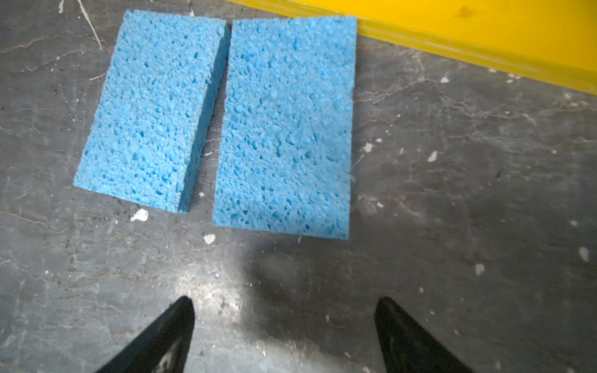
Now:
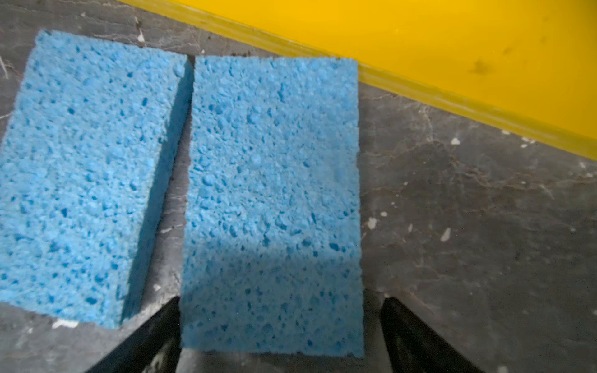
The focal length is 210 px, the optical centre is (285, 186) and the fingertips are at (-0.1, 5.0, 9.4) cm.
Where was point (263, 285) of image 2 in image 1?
[274, 184]
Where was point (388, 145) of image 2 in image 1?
[385, 85]
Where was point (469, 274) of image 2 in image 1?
[453, 189]
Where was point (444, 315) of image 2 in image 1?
[428, 221]
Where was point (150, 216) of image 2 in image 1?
[198, 139]
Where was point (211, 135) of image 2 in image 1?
[242, 76]
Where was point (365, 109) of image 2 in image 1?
[365, 57]
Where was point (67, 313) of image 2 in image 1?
[143, 200]
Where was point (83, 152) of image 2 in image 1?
[154, 92]
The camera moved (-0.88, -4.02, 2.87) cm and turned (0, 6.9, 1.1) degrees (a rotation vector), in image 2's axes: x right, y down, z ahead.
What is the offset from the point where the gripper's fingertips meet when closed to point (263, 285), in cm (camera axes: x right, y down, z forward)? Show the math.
Match in image 1: (274, 184)
Lens distortion: small
Without the rotation = (274, 184) rotated by (0, -6.9, -1.1) degrees = (248, 184)
Shift in y = 184 - 285 = -101 px
Pixels from centre = 184 - 186 = -2 px
Depth = (focal length * move down - pixels from centre * move ahead) / shift = (210 * (-4.02) - (-2) * 2.87) / (-101) = (-844.2 - (-5.74)) / (-101) = -838.46 / (-101) = 8.3 cm
Right of the camera: about -0.8 cm
Down from the camera: about 3.6 cm
From the fingertips = (right, down, depth) - fingertips = (-0.8, 3.6, 8.3) - (-0.1, 5.0, 9.4) = (-0.7, -1.4, -1.1) cm
Would the fingertips close on that exact spot? maybe
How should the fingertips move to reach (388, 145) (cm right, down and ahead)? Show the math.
Match in image 1: (385, 85)
Lens distortion: small, but non-square pixels can throw off triangulation
Depth: about 10.9 cm
Right of the camera = (x - centre x) * depth / focal length = (388 - 285) * 10.9 / 210 = 5.3 cm
Down from the camera = (y - centre y) * depth / focal length = (145 - 186) * 10.9 / 210 = -2.1 cm
From the fingertips = (right, down, depth) - fingertips = (5.3, -2.1, 10.9) - (-0.1, 5.0, 9.4) = (5.4, -7.1, 1.5) cm
Would the fingertips close on that exact spot? no
